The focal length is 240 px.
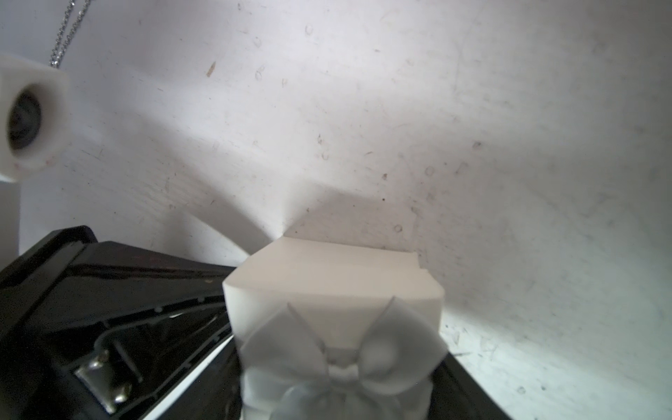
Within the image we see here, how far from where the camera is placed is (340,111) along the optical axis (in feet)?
0.364

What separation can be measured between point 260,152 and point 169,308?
0.253ft

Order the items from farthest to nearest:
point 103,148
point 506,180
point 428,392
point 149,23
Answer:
point 103,148, point 149,23, point 506,180, point 428,392

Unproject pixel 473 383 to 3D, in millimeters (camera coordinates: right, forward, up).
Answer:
(40, 68, -47)

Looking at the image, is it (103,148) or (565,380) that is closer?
(565,380)

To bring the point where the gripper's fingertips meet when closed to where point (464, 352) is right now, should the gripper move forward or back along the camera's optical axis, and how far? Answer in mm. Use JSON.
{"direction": "forward", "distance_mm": 23}

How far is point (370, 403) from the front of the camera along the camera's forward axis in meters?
0.072

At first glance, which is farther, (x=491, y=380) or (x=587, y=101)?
(x=491, y=380)

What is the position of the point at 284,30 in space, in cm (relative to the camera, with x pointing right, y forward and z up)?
(-2.3, 11.1, 7.8)

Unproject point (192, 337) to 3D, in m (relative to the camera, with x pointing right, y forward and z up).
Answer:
(-0.072, 0.120, -0.062)

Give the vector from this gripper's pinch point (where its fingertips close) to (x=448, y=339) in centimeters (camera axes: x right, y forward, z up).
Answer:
(5.7, 2.4, -1.1)

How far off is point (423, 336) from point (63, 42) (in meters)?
0.244

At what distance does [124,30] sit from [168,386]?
0.176 m

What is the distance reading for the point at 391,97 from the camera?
4.15 inches

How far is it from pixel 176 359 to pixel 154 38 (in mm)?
157

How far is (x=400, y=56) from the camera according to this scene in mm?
102

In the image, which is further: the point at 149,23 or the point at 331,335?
the point at 149,23

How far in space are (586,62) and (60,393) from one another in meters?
0.220

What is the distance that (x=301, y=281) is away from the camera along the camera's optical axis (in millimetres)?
82

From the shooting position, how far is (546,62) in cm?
9.1

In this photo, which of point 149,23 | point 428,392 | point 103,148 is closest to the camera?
point 428,392

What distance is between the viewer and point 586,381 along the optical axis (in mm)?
107

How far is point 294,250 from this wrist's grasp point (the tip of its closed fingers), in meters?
0.040

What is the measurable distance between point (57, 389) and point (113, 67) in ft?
0.494

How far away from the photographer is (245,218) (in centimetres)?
13.3

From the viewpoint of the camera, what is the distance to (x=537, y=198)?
99 millimetres

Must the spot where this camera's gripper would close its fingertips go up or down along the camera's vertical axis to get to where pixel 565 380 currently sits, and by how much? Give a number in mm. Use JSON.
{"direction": "down", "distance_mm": 24}
